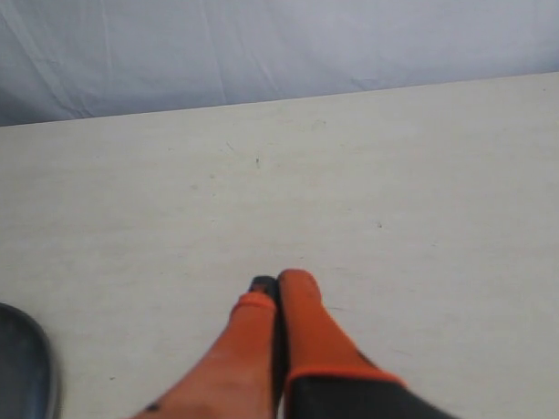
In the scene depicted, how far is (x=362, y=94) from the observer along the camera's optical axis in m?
0.63

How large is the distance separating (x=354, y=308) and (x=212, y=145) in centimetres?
30.8

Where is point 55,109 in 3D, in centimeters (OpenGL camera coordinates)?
(-35.6, 15.9, -70.8)

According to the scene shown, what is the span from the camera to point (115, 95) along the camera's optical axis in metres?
0.69

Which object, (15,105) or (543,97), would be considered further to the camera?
(15,105)

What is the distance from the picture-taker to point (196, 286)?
14.86 inches

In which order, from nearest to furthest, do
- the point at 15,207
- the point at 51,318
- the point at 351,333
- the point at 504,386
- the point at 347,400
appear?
the point at 347,400
the point at 504,386
the point at 351,333
the point at 51,318
the point at 15,207

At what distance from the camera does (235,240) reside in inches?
16.42

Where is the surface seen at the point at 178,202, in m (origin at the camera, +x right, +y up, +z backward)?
(-0.107, 0.007, -0.475)

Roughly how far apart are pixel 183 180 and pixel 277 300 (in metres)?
0.42

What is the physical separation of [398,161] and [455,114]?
4.93 inches

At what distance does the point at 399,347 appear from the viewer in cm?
31.1

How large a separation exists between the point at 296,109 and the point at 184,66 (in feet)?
0.60

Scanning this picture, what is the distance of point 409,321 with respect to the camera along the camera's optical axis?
32.5cm

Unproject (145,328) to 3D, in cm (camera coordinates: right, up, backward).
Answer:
(-10.3, -9.1, -35.0)

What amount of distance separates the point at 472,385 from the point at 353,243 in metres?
0.14

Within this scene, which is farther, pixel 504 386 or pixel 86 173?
pixel 86 173

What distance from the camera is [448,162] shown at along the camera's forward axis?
47.2cm

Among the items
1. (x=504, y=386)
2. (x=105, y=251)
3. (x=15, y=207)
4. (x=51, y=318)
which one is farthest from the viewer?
(x=15, y=207)

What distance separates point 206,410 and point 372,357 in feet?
0.87

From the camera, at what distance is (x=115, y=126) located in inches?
25.47

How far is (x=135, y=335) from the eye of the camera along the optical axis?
34.5 centimetres

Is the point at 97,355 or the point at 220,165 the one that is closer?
the point at 97,355
